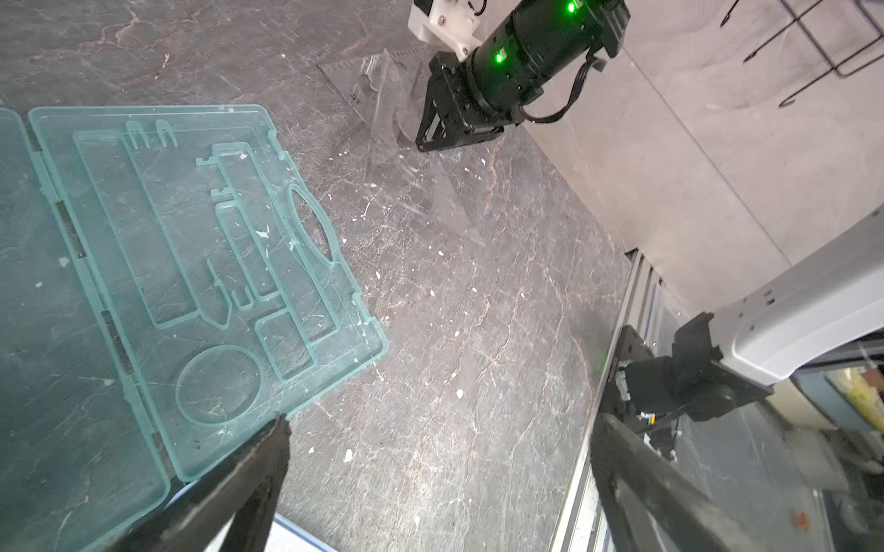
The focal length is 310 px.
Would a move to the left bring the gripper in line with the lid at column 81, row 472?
yes
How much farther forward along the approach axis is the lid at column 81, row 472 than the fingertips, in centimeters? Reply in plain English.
The axial distance from the jaws to the lid at column 81, row 472 is 3.7 centimeters.
